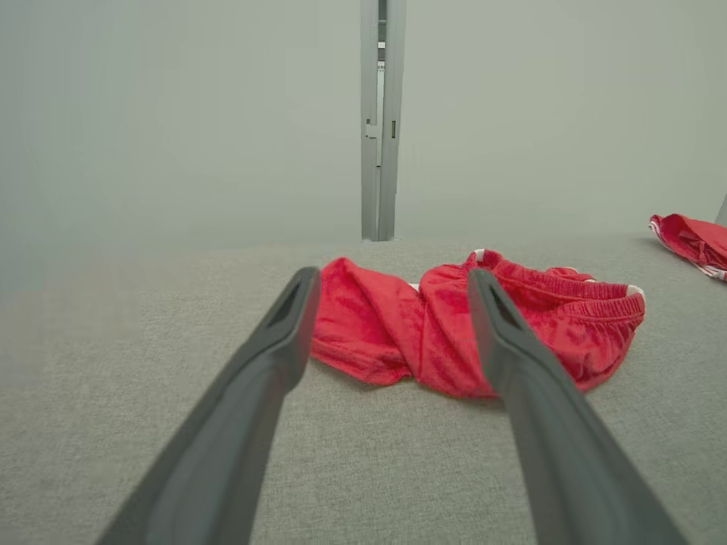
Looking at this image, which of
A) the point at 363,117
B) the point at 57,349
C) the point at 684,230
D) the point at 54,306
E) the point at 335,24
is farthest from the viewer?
the point at 363,117

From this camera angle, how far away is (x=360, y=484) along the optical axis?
0.735ft

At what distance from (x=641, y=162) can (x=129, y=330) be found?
1.088 metres

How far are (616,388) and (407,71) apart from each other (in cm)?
65.9

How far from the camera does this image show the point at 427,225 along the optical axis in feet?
2.858

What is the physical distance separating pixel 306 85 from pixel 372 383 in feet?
2.043

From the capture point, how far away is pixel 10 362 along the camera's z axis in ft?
1.043

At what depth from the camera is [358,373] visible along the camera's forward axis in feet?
0.895

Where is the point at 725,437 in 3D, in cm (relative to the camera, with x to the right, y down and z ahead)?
(25.8, 11.9, 24.3)

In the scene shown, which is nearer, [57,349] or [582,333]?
[582,333]

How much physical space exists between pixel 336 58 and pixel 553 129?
49.8 cm

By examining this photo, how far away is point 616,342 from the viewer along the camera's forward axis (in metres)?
0.275

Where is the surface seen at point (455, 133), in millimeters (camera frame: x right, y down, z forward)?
(198, -300, 776)

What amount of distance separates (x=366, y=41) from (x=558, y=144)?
485 mm

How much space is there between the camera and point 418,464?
23.3cm

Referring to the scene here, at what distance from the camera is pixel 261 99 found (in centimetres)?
70.1

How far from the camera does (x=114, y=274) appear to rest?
0.451m

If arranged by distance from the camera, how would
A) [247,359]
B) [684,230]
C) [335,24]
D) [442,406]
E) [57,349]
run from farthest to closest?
[335,24]
[684,230]
[57,349]
[442,406]
[247,359]

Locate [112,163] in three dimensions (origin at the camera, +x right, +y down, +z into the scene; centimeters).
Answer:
(-48.6, -21.1, 72.0)

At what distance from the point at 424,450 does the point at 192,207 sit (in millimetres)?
717

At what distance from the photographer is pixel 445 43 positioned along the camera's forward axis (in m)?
0.691

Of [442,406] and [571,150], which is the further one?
[571,150]

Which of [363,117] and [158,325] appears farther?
[363,117]
